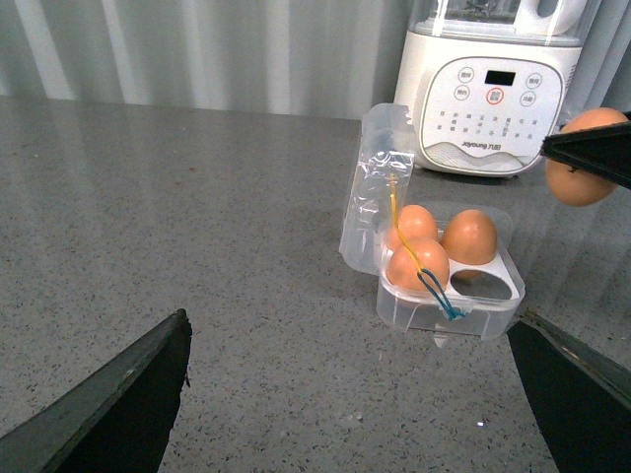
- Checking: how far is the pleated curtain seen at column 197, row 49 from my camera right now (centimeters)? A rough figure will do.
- 72 cm
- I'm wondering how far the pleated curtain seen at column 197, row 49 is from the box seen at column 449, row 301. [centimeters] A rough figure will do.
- 67 cm
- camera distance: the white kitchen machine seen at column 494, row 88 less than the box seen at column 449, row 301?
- no
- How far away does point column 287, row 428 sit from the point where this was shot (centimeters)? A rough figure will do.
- 22 cm
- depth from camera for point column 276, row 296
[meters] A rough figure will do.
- 0.31 m
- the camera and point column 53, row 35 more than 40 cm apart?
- yes
